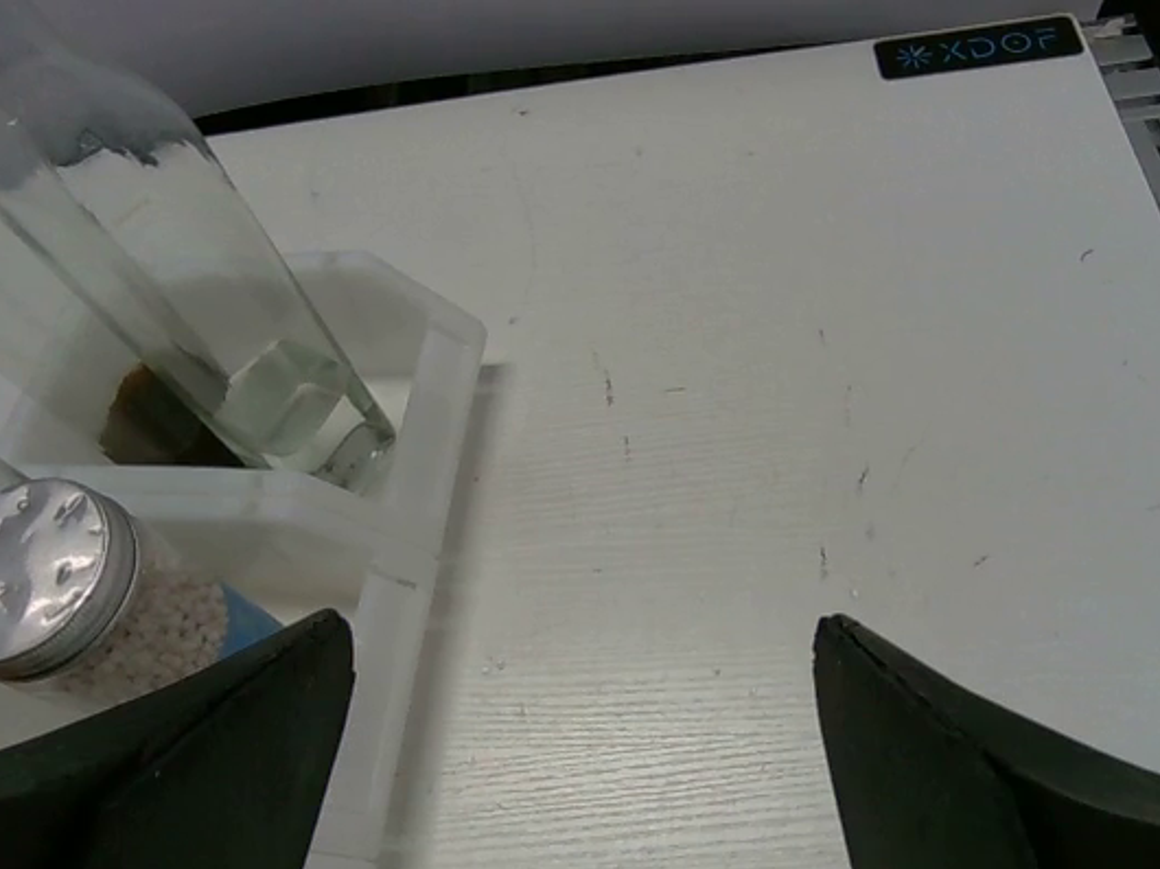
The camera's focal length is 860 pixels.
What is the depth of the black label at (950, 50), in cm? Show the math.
True span ≈ 11.2 cm
Endpoints: (875, 61), (1077, 34)
Apparent span = √((1077 - 875)² + (61 - 34)²) = 204 px
Distance = focal length × true span / apparent span = 860 × 11.2 / 204 = 47.2 cm
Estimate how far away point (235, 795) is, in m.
0.10
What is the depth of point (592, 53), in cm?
54.4
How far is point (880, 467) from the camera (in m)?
0.38
